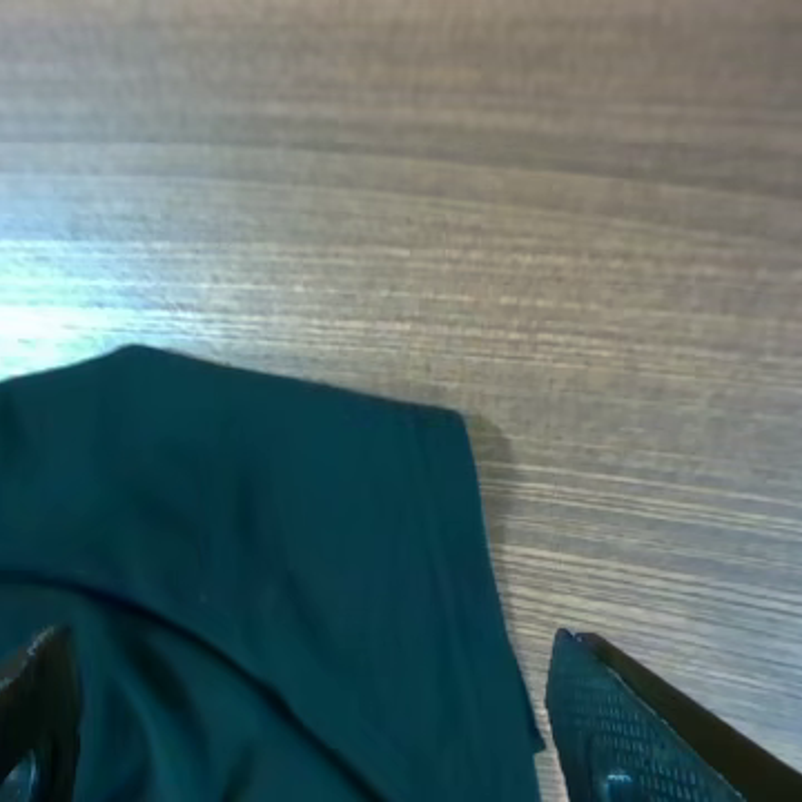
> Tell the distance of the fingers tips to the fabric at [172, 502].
17.9 cm
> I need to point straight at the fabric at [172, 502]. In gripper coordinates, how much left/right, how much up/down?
left: 5.9 cm, down: 7.3 cm
